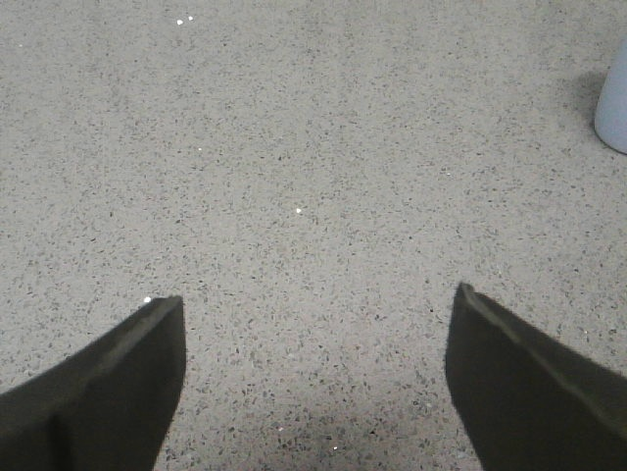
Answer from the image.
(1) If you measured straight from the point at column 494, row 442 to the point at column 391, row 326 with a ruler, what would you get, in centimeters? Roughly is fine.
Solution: 20
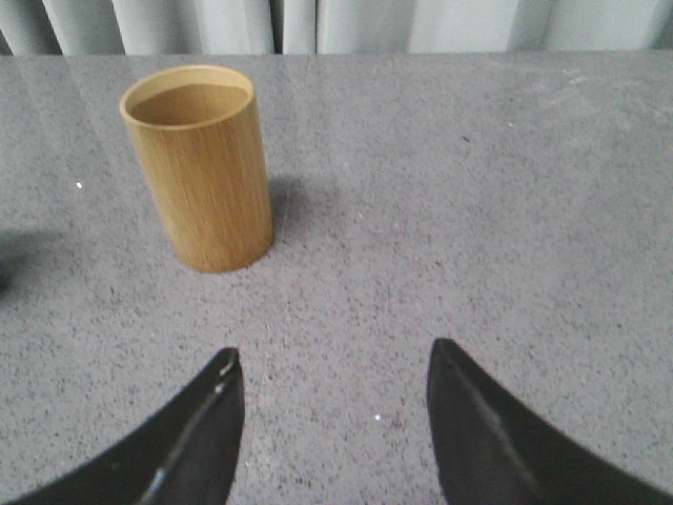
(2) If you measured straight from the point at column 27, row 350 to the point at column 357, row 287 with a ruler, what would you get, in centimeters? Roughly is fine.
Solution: 22
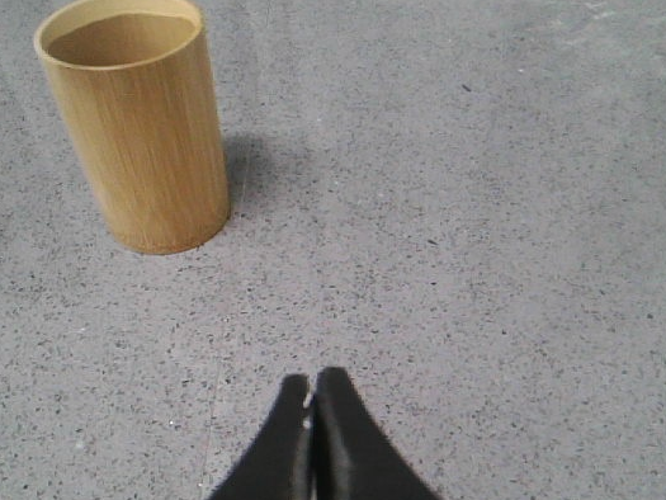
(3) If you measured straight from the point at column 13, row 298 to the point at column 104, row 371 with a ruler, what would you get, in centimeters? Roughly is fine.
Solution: 8
